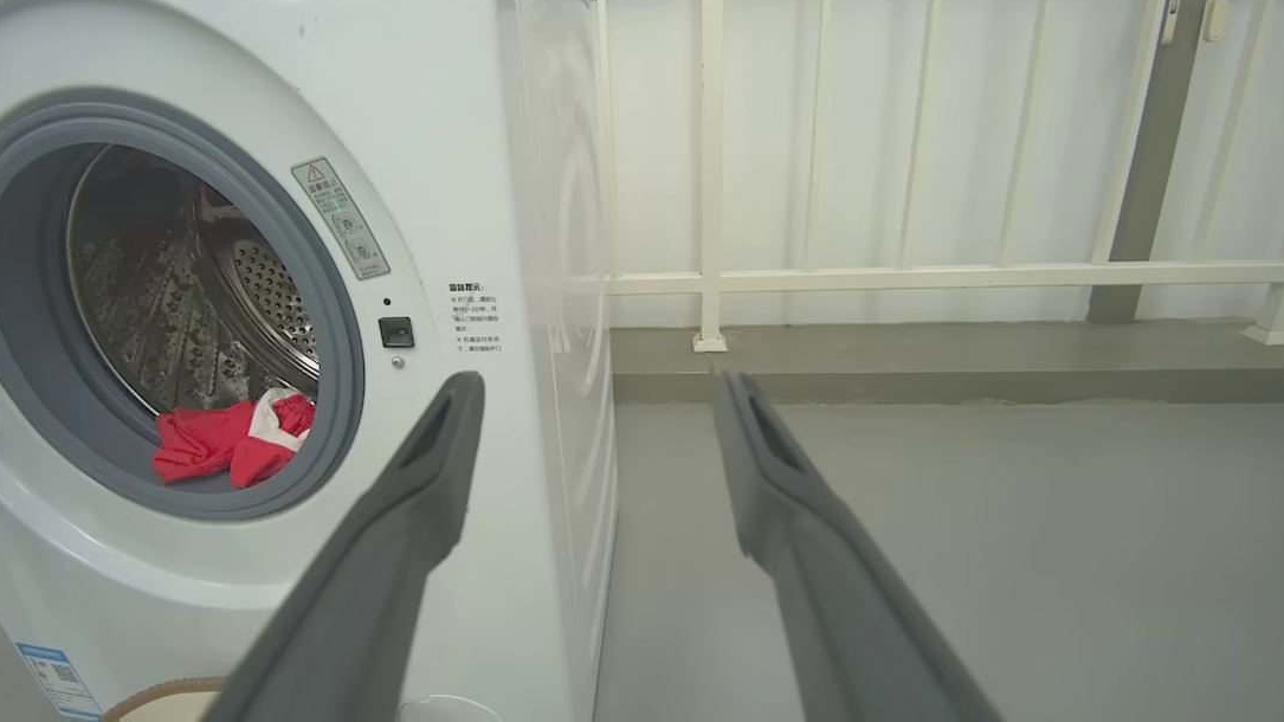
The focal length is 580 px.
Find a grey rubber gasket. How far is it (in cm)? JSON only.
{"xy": [73, 400], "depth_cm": 48.9}
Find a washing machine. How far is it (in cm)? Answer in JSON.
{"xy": [210, 96], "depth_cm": 34.9}
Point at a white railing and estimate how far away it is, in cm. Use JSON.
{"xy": [883, 276], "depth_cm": 118.0}
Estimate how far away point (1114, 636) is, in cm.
62.7
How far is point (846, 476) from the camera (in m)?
0.95
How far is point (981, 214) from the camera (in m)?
1.17
